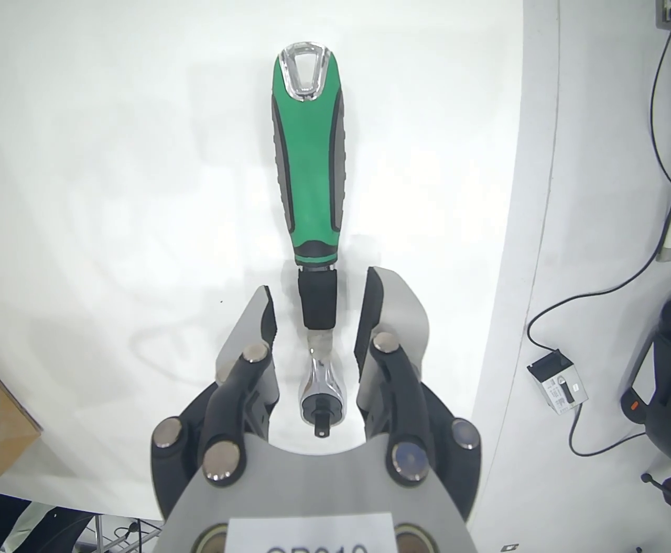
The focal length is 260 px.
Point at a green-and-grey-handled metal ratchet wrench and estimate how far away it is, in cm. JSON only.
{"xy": [306, 106], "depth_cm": 8.6}
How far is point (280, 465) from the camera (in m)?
0.057
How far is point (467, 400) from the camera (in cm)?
17.8
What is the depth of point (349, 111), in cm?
11.0
